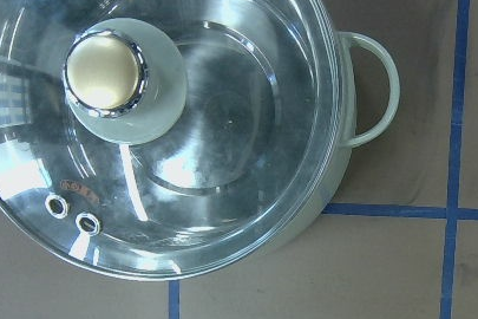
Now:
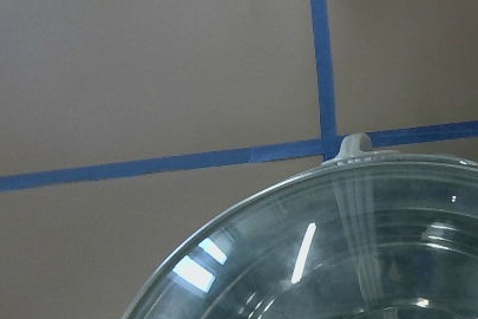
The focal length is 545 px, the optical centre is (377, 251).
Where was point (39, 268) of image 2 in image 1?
out of view
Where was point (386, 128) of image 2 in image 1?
out of view
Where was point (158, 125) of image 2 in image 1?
out of view
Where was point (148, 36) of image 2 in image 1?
out of view
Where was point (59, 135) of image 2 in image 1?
out of view
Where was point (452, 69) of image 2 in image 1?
out of view
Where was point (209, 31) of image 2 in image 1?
out of view
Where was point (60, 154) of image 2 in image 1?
out of view
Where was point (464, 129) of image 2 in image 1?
out of view
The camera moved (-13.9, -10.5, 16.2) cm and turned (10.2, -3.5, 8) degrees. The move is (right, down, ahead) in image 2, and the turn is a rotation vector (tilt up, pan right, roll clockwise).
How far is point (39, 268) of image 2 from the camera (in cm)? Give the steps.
Match in image 1: out of view, so can't triangulate
Depth by eye: about 34.6 cm
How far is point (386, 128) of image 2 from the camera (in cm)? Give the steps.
Match in image 1: out of view, so can't triangulate
Depth by eye: about 33.4 cm
